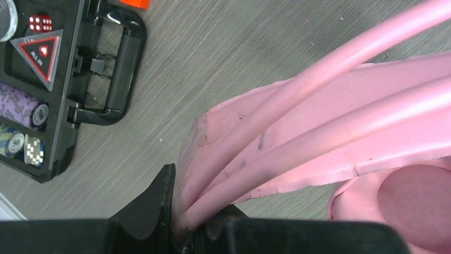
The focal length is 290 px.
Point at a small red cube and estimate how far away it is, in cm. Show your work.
Location: (38, 21)
Edge pixels: (29, 23), (51, 23)
Span in pixels = 51 - 29 = 22 px
Actual span ≈ 2.3 cm
Depth = focal length × actual span / span in pixels = 290 × 2.3 / 22 = 30.3 cm
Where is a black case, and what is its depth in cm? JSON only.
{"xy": [78, 11], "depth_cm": 29.9}
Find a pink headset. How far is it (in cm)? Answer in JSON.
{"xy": [363, 127], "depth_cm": 7.5}
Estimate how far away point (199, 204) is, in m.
0.086
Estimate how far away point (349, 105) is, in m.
0.082
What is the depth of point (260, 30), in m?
0.309
